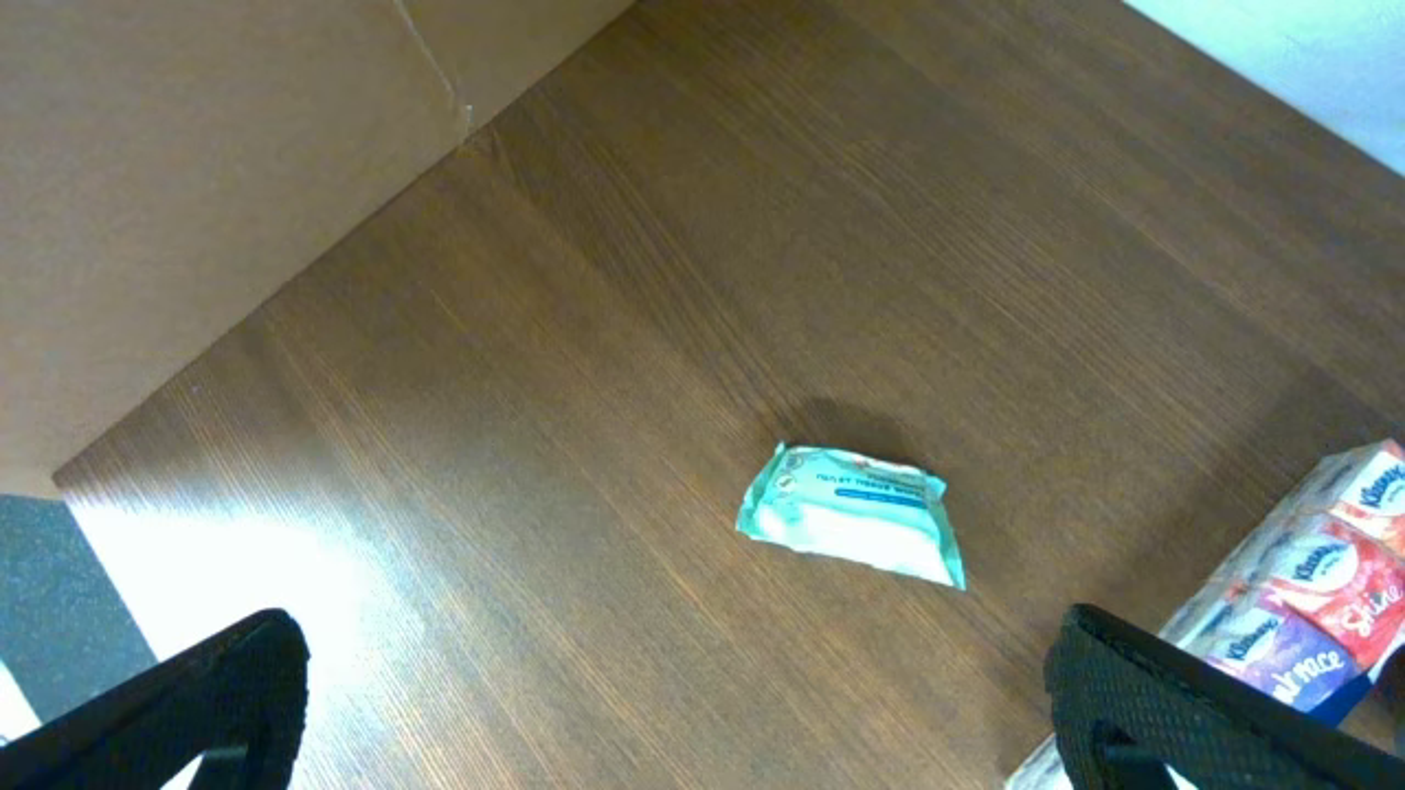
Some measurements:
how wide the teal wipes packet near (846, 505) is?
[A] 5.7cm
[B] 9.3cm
A
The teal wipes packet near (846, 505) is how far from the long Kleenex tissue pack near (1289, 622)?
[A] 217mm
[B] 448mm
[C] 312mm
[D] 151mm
A
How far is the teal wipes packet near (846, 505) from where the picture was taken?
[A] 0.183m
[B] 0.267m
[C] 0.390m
C
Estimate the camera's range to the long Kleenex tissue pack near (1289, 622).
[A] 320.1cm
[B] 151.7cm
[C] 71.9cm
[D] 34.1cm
D
